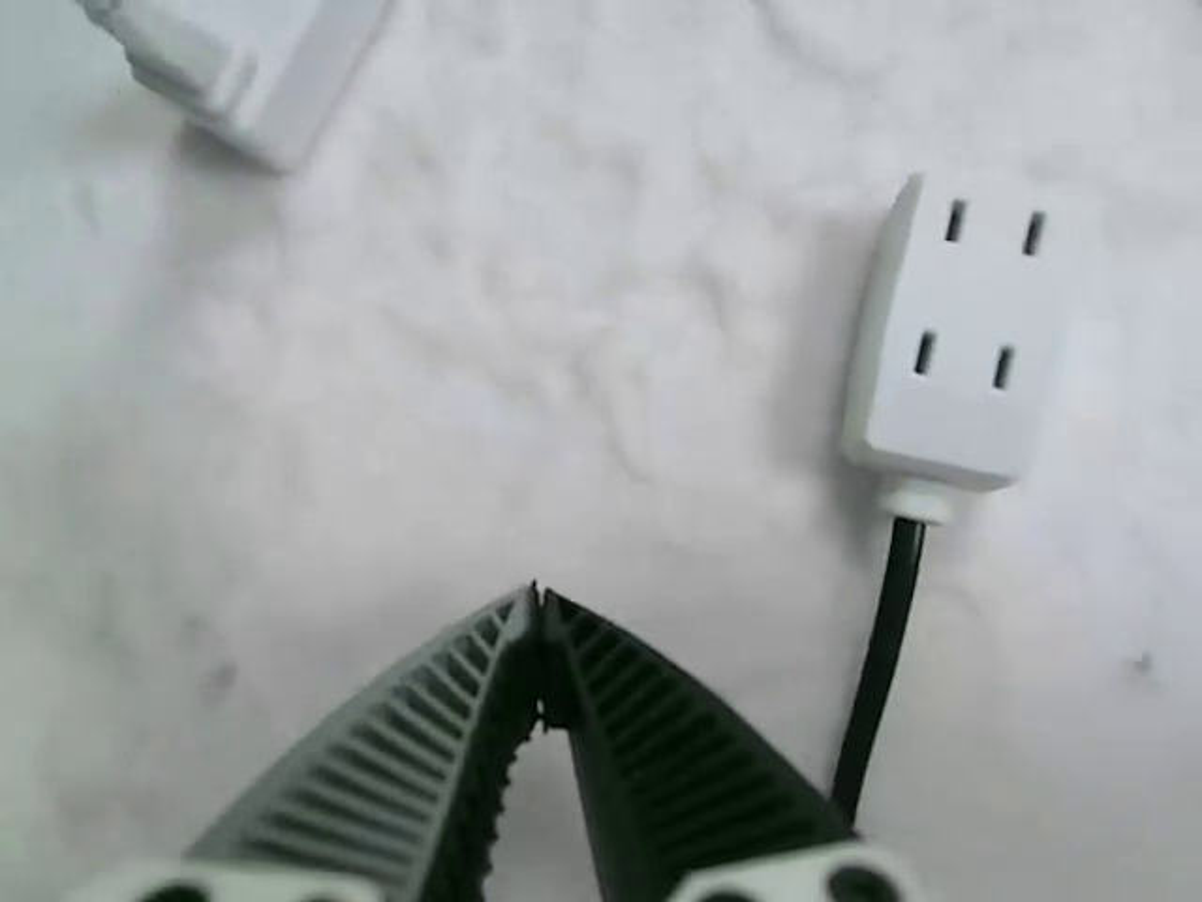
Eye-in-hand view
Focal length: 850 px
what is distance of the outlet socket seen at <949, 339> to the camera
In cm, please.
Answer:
Looks like 12 centimetres.
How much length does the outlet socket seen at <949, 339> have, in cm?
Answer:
It comes to about 4 centimetres.
